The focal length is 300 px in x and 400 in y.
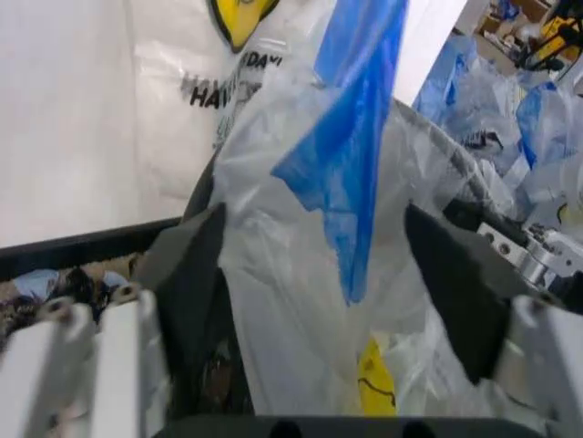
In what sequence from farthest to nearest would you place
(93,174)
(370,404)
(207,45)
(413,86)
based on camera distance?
(413,86)
(93,174)
(207,45)
(370,404)

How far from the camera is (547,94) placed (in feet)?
2.546

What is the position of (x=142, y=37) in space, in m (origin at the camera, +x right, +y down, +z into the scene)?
(-0.151, -0.140, 0.297)

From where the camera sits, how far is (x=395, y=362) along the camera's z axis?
18.7 cm

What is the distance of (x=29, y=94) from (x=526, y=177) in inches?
39.54

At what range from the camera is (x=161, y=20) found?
0.937ft

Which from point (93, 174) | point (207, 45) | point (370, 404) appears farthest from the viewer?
point (93, 174)

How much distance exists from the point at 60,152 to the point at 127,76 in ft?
0.377

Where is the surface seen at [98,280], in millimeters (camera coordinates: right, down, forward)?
(-302, 71, 460)

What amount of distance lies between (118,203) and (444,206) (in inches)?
17.45

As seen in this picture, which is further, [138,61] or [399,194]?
[138,61]

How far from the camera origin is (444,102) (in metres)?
0.906

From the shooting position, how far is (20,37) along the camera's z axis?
28.4 centimetres

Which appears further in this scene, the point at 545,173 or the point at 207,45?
the point at 545,173

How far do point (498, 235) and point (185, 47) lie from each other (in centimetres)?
29.5

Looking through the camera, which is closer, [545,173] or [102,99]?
[102,99]

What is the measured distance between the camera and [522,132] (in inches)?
30.46

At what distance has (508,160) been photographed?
78.6 cm

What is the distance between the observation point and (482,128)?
83.9 centimetres

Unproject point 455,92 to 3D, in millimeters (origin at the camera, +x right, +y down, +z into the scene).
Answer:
(530, -308, 937)

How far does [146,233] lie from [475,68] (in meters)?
1.048

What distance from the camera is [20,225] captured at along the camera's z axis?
0.392 m

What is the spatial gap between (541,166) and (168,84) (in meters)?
0.890
